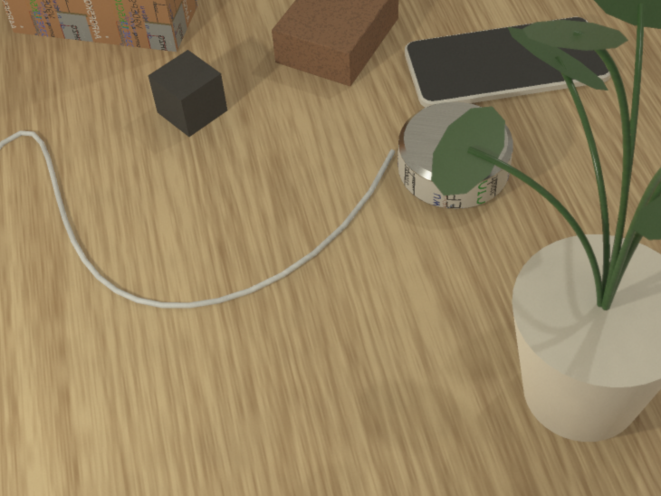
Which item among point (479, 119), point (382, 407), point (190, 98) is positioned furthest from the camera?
point (190, 98)

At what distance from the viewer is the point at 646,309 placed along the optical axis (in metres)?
0.593

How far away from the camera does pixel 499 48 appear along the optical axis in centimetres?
86.2

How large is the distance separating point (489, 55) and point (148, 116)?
285 mm

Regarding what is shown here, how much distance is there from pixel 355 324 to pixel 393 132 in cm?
18.4

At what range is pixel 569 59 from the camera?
595 mm

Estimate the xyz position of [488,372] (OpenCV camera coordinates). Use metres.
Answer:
(0.104, 0.082, 0.683)

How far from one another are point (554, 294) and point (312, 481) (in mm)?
188

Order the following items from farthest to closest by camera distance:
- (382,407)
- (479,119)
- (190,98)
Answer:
(190,98) > (382,407) > (479,119)

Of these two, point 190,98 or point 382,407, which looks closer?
point 382,407

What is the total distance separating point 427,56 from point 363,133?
9.6 centimetres

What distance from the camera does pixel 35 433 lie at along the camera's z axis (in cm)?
67.2

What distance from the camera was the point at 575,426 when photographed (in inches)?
24.74

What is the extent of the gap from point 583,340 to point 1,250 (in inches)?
16.94

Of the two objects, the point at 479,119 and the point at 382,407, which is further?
the point at 382,407

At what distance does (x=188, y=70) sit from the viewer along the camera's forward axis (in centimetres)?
81.5

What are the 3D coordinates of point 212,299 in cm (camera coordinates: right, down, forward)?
(-8.3, 3.6, 72.5)

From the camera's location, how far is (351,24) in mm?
845

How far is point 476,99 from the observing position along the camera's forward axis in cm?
83.1

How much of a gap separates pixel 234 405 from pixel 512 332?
19.3 centimetres

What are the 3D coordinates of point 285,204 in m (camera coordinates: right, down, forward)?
(-0.034, -0.033, 0.780)

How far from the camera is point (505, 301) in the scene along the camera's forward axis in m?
0.716
